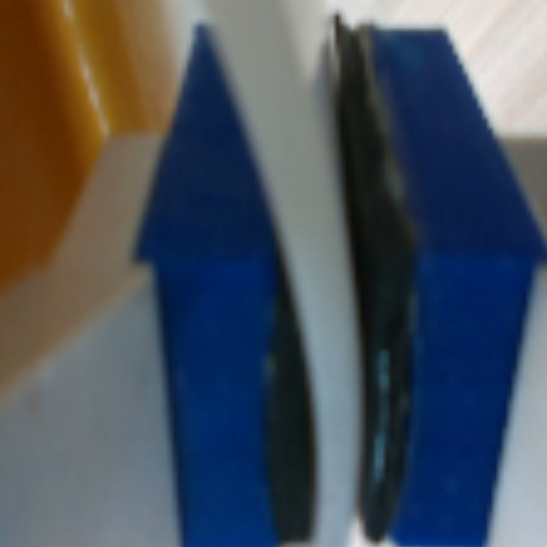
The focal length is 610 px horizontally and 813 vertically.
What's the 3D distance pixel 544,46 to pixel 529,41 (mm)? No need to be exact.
7 mm.
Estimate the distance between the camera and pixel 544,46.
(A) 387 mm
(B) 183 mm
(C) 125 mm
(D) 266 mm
(D)
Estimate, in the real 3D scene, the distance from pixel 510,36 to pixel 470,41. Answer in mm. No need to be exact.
17 mm.
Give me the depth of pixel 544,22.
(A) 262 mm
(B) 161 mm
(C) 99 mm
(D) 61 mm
(A)
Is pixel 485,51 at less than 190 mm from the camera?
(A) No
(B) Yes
(A)
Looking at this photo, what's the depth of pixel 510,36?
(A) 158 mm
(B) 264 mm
(B)
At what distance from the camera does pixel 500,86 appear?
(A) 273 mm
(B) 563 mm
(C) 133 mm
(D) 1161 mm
(A)
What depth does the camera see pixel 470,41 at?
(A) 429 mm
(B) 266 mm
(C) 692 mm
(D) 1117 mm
(B)
